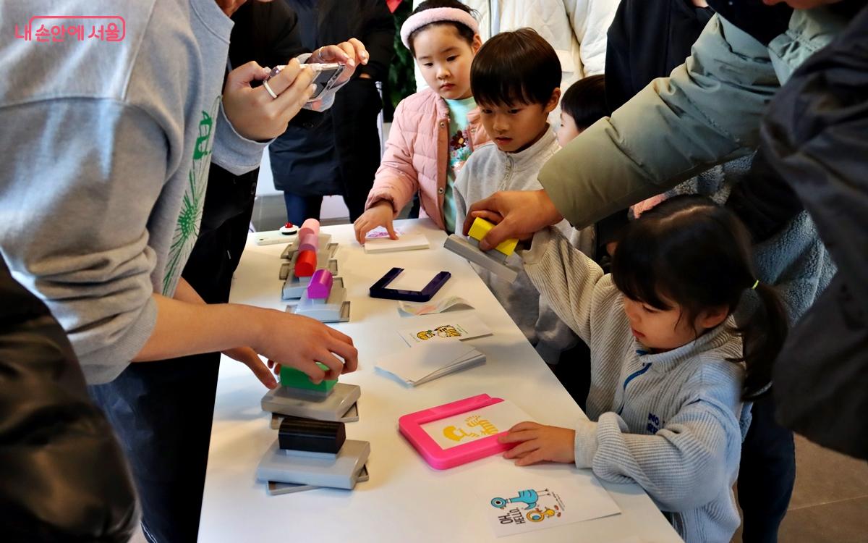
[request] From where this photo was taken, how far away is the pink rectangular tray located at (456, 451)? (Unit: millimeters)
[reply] About 1357 mm from the camera.
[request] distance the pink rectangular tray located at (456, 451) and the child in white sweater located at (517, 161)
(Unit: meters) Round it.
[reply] Estimated: 0.75 m.
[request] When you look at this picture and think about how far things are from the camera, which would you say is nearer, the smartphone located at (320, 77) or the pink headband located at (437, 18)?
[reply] The smartphone is closer to the camera.
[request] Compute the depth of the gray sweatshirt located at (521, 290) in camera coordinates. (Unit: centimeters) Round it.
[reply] About 189 cm from the camera.
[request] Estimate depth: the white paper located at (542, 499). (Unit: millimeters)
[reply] It's roughly 1306 mm from the lens.
